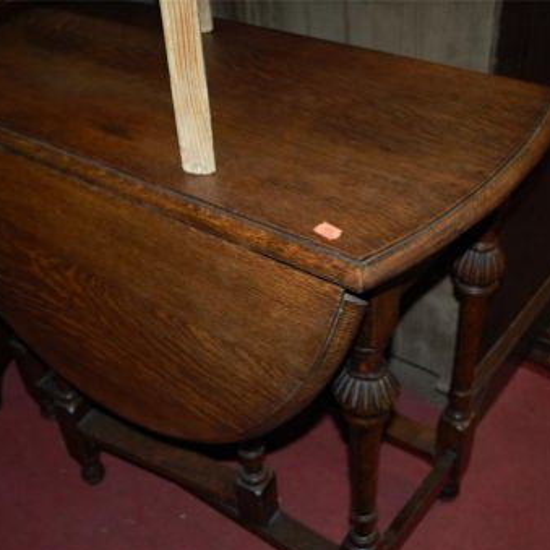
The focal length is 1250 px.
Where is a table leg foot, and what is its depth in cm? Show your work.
Location: (469, 344)
Edges: (450, 497), (495, 221)
Size in pixels = √((495 − 450)² + (497 − 221)²) = 280 px
Actual size ≈ 55.2 cm
Depth = focal length × actual size ÷ size in pixels = 1250 × 55.2 ÷ 280 = 246.4 cm
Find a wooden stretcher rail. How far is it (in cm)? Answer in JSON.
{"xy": [211, 489], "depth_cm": 261.7}
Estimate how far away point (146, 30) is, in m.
2.549
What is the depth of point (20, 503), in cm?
292.1
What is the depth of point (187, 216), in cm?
202.1
